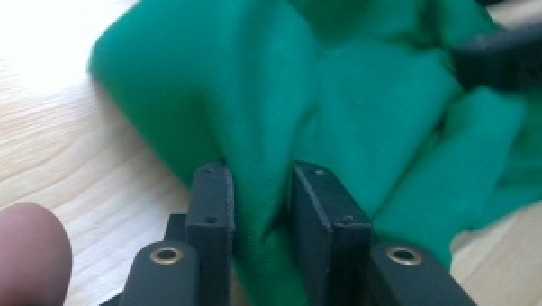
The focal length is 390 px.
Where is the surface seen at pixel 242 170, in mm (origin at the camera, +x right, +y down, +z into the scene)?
(-8, 4, 99)

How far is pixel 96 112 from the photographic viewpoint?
0.490 ft

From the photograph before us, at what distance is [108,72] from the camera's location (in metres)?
0.128

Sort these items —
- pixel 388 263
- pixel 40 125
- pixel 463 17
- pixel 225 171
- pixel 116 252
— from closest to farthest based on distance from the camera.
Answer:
pixel 388 263 < pixel 225 171 < pixel 116 252 < pixel 40 125 < pixel 463 17

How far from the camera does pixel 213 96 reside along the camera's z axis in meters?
0.103

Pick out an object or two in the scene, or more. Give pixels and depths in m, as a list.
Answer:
- cloth [350, 90]: 0.165 m

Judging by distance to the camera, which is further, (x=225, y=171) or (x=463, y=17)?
(x=463, y=17)

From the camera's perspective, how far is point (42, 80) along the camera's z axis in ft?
0.500

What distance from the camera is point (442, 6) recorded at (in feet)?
0.608

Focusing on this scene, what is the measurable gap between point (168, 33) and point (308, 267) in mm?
80

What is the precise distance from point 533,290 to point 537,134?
65mm

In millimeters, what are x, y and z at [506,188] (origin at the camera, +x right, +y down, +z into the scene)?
(91, 14, 162)

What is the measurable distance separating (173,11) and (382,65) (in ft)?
0.313

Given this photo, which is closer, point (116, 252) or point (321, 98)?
point (116, 252)

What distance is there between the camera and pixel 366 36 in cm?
18.8

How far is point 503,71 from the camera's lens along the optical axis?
146 millimetres

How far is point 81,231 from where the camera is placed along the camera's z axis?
0.122 m

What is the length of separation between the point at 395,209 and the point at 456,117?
0.184 ft
